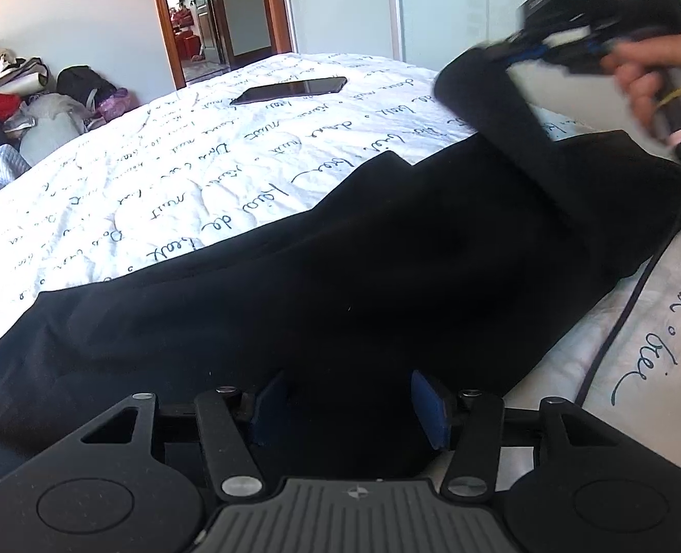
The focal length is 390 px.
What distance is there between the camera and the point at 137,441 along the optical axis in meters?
0.069

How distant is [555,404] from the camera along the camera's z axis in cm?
8.5

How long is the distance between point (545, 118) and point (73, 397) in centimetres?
46.2

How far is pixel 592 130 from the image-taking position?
0.317 metres

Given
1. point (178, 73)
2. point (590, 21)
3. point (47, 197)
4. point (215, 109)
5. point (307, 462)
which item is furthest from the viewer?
point (178, 73)

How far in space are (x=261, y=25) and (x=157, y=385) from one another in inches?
169.06

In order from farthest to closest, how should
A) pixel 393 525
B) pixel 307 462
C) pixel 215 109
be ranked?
pixel 215 109
pixel 307 462
pixel 393 525

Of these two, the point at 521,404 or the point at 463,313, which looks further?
the point at 463,313

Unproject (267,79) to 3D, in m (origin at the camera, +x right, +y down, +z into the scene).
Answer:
(-0.121, -0.323, 0.564)

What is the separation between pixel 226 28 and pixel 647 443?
14.526 feet

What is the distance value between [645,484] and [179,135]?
51.3 cm

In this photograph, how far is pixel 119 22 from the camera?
1712 millimetres

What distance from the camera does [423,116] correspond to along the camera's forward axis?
0.359m

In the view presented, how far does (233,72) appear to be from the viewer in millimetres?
660

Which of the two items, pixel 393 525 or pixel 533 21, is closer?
pixel 393 525

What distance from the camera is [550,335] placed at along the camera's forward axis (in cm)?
16.0

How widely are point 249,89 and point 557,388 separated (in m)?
0.571

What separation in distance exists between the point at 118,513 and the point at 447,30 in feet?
3.113

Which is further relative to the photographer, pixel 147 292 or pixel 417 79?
pixel 417 79

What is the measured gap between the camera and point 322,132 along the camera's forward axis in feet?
1.176

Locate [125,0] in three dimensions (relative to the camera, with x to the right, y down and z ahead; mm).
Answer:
(-1364, -1726, 1648)

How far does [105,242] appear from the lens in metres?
0.280

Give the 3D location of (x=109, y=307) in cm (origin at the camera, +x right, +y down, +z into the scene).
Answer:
(-14.2, 1.8, 20.5)
